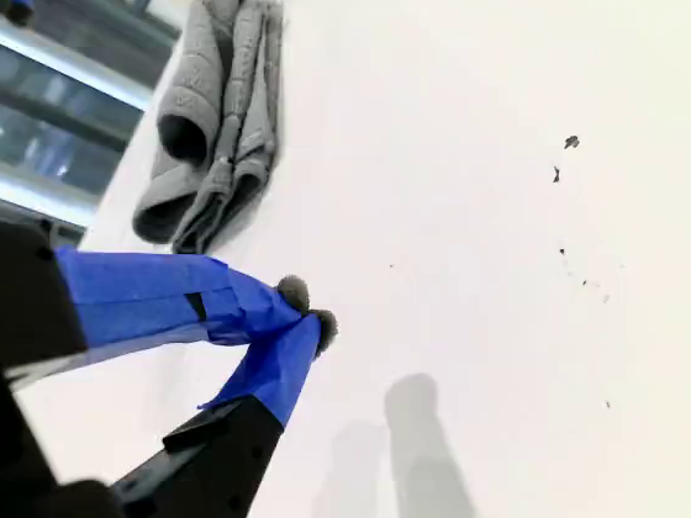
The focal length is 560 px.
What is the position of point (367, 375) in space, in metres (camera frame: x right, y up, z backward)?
(0.007, -0.036, -0.172)

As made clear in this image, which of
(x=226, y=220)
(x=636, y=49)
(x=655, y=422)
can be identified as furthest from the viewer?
(x=226, y=220)

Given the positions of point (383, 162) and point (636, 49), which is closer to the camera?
point (636, 49)

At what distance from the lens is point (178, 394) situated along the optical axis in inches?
10.56

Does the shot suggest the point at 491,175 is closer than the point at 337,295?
Yes

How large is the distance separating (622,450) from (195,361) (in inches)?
7.96

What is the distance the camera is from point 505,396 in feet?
0.429

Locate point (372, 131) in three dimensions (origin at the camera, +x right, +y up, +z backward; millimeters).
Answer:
(10, 49, -215)

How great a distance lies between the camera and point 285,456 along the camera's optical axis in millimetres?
191

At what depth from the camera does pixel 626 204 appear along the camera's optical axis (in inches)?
4.76

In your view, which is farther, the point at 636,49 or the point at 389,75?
the point at 389,75

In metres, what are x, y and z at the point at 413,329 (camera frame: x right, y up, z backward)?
(0.020, -0.021, -0.162)

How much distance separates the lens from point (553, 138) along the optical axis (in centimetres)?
14.3

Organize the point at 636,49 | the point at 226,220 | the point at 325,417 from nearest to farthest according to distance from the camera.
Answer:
the point at 636,49, the point at 325,417, the point at 226,220

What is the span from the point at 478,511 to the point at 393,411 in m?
0.038

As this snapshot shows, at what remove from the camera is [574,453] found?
0.372 feet

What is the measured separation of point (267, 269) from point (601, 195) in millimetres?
154

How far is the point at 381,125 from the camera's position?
21.2 centimetres

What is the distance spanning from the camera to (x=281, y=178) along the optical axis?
0.268 m

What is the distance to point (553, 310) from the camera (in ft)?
0.418

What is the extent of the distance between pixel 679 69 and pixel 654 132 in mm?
15

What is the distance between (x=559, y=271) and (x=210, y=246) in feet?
0.741
